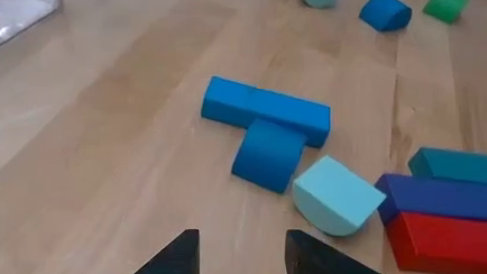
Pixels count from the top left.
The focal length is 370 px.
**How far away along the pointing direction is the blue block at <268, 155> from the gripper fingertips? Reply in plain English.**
Along where the gripper points, the separation between its tips and the blue block at <268, 155> is 81 mm.

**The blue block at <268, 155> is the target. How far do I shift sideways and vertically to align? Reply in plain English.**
The planar move that aligns the end effector with the blue block at <268, 155> is 21 mm to the right and 8 mm up.

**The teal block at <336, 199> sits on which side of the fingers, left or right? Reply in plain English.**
Aligning the TCP with the teal block at <336, 199> requires a shift to the right.

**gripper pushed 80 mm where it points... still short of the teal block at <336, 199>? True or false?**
false

